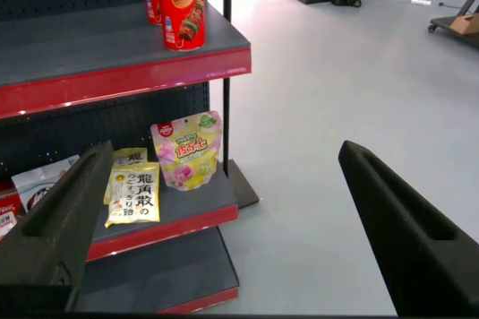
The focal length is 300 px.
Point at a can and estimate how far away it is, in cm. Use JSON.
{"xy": [176, 39], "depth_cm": 44.5}
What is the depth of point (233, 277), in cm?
107.5
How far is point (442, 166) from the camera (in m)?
1.708
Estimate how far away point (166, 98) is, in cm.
86.6
